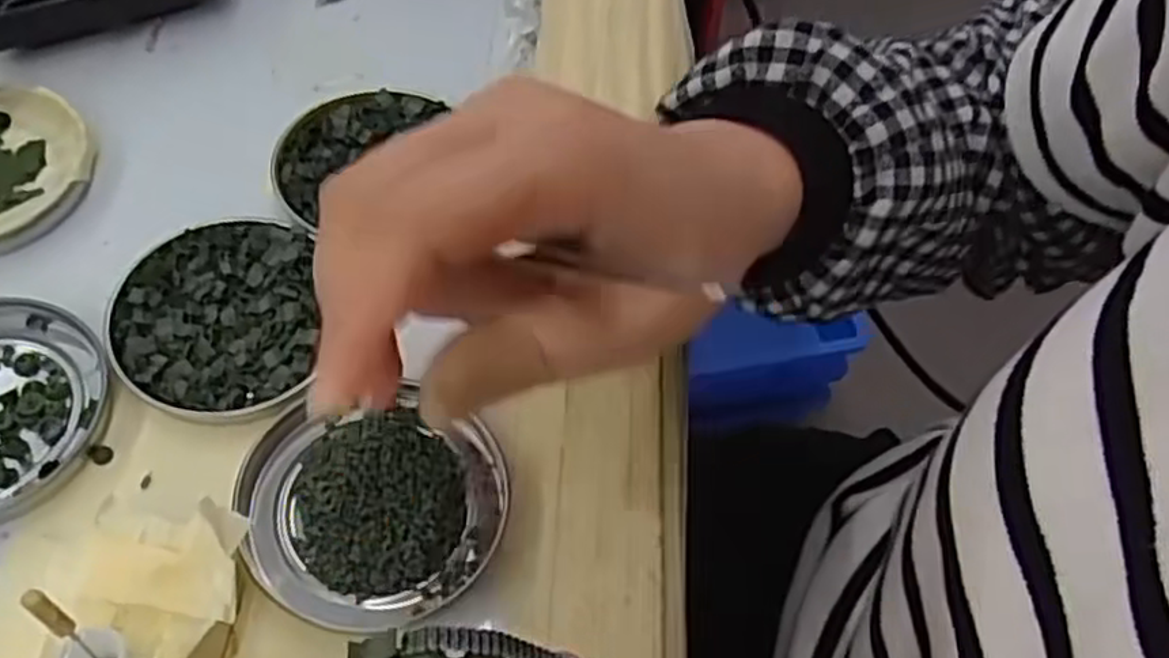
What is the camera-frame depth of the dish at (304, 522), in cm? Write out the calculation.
Opposite edges: (232, 507), (509, 507)
Actual span parallel to the image plane ≈ 8.3 cm
Span in the image = 509 - 232 = 277 px
Focal length ≈ 890 px
Distance from the camera = focal length · actual span / span in the image = 890 · 8.3 / 277 = 26.7 cm
